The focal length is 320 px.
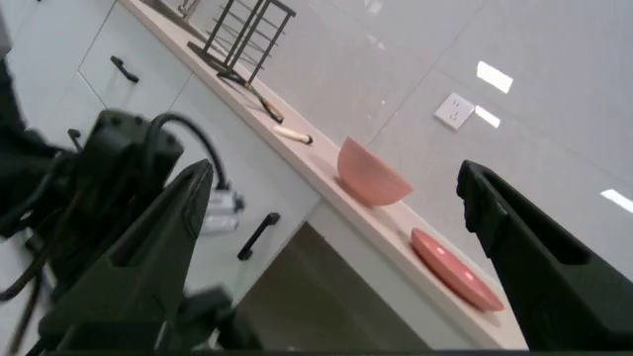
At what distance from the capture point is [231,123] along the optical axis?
579mm

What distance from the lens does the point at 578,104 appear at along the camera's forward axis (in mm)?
822

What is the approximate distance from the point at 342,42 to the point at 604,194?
902 mm

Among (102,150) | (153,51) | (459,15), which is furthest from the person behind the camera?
(459,15)

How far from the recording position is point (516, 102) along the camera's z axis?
34.93 inches

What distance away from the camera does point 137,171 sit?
205 millimetres

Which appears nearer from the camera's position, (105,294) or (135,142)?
(105,294)

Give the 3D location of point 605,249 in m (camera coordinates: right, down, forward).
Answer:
(0.722, 0.170, 0.776)

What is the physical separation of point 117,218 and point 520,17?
3.651ft

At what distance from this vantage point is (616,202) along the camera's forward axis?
2.536 ft

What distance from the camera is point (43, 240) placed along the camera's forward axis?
0.220 metres

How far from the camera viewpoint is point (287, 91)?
1.259 metres

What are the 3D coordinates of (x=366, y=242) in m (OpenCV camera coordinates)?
(0.075, 0.086, 0.442)

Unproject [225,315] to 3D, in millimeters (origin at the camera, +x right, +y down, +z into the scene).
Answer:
(-62, 96, 228)

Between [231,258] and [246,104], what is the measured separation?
0.901ft

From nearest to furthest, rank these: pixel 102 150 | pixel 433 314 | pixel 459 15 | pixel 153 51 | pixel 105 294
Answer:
pixel 105 294
pixel 102 150
pixel 433 314
pixel 153 51
pixel 459 15

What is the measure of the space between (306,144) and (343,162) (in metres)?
0.141

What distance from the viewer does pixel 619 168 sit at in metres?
0.775

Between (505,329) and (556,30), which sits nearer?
(505,329)

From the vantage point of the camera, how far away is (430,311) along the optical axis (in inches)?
15.59

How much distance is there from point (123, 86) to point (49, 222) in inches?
25.95

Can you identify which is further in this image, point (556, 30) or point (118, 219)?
point (556, 30)

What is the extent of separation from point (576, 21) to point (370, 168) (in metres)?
0.820
